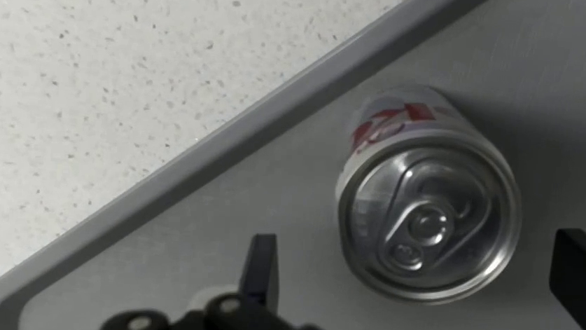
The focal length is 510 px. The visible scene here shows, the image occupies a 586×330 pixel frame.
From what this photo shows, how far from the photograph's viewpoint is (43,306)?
302 millimetres

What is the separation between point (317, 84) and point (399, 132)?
0.10 m

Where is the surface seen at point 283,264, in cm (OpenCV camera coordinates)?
(-0.5, 5.4, 27.6)

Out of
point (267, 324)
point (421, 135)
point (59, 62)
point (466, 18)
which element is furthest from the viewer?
point (59, 62)

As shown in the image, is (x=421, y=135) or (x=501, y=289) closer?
(x=421, y=135)

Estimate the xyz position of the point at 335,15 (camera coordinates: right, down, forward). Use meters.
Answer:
(0.020, -0.068, 0.239)

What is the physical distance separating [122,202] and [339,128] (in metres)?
0.12

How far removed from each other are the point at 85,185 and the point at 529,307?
24.7 cm

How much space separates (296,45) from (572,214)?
160 mm

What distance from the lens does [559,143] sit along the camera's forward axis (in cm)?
24.1

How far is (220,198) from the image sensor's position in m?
0.27

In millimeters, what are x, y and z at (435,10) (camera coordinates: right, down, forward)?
(62, -67, 225)

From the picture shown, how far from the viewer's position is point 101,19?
253 millimetres

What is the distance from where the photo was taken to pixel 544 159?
0.801ft

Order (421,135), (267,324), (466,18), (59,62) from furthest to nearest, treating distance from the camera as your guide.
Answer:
(59,62) → (466,18) → (421,135) → (267,324)

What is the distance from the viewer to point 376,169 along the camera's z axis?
0.473ft

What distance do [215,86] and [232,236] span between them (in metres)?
0.08

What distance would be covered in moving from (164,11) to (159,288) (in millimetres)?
148

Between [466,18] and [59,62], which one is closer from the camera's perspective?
[466,18]

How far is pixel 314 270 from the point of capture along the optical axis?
275 mm

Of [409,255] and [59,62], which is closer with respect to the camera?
[409,255]

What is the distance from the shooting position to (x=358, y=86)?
0.24 m

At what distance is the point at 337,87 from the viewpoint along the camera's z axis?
242 mm
